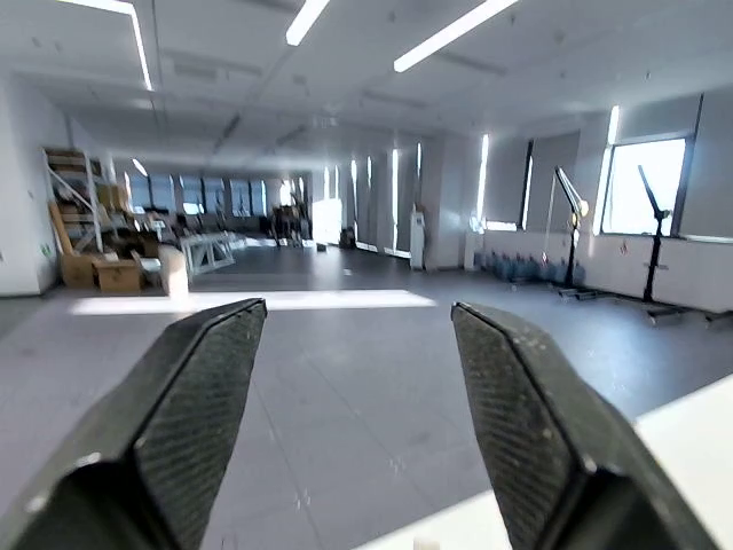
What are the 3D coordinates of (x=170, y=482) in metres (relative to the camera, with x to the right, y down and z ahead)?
(-0.032, 0.031, 0.057)

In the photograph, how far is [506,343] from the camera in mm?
68

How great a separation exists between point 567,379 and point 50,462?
0.258ft

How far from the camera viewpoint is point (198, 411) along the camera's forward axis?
6.5 centimetres

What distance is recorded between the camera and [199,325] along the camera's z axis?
7.2cm

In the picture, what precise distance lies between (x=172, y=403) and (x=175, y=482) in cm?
1.3

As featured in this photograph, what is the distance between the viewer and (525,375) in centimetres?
6.1

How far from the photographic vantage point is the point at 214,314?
0.258 ft

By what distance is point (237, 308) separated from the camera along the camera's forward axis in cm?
8.6

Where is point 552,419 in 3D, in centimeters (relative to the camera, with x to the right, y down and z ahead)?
(2.9, 2.0, 5.4)

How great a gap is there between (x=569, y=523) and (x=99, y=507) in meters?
0.068

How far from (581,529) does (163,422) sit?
0.066 meters

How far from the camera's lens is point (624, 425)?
5.4 centimetres

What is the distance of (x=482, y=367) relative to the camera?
0.259 ft

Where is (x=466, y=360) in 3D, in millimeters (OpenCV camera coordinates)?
(26, 17, 89)

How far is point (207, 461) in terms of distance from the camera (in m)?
0.068
